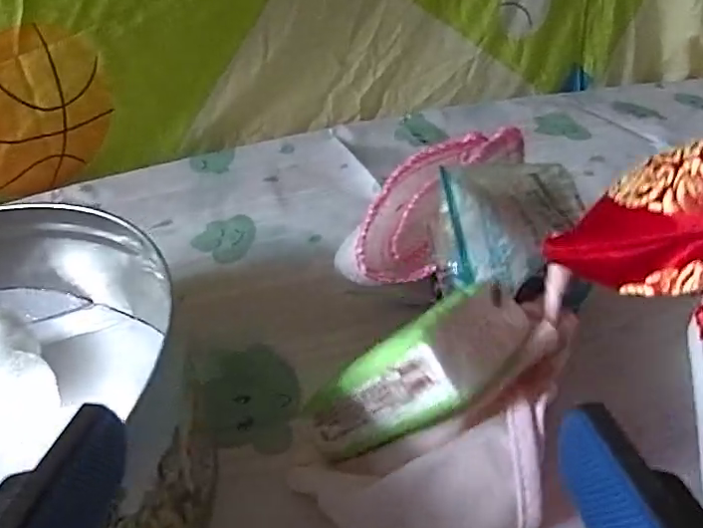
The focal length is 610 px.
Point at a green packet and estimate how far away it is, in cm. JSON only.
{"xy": [453, 358], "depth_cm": 15.7}
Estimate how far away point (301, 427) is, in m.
0.225
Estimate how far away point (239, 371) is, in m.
0.259
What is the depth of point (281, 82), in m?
0.506
